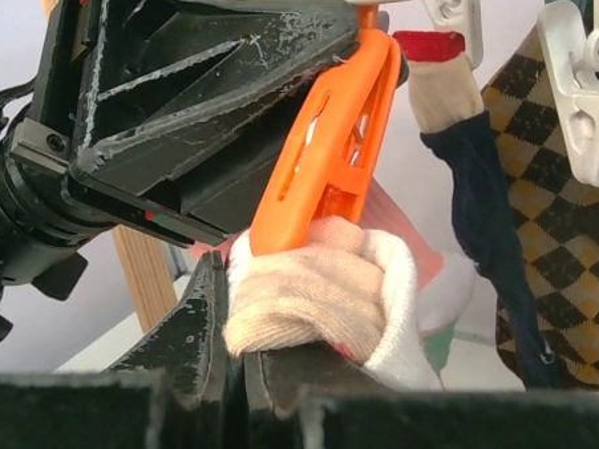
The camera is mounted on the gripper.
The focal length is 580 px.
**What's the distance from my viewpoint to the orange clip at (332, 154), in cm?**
12.2 centimeters

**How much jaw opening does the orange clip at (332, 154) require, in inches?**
0.8 inches

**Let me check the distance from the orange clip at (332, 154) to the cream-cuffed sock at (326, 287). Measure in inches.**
1.3 inches

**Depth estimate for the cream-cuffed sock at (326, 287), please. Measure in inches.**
4.0 inches

